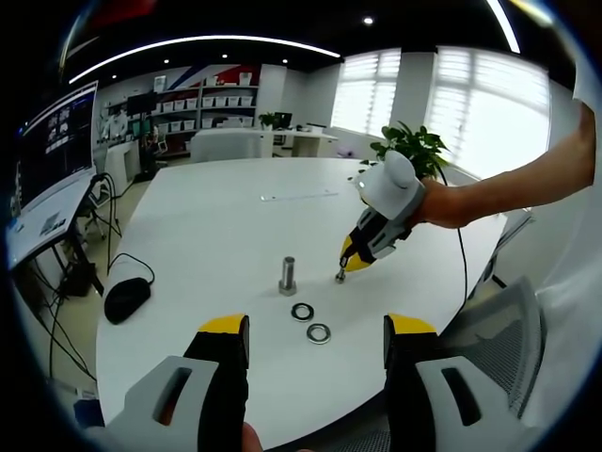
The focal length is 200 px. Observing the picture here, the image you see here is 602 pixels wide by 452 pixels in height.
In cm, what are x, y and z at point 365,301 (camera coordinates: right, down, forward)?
(9.6, 12.7, 33.0)

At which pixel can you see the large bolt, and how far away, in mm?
[289, 275], 307 mm

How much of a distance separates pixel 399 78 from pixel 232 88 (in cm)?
371.3

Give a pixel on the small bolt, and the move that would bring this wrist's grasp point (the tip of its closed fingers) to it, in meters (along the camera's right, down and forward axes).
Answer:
(339, 275), offset (0.048, 0.026, 0.249)

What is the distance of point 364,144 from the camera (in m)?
3.265

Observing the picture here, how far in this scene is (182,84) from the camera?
3038 mm

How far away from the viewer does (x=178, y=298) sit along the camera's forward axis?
0.882 feet

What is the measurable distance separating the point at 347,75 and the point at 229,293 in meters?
4.619

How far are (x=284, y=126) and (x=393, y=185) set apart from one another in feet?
11.604

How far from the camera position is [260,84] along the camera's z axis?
389.7cm

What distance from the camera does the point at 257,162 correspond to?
1035 millimetres

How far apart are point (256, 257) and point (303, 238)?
129mm

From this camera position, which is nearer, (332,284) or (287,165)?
(332,284)

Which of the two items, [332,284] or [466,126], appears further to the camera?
[466,126]

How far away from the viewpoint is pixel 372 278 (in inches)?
15.13

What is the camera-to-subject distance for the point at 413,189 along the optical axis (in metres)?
0.215

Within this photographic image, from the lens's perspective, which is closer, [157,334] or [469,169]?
[157,334]

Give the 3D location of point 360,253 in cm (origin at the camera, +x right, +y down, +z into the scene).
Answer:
(7.7, 3.7, 30.3)

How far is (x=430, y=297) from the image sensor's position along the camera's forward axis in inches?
13.69
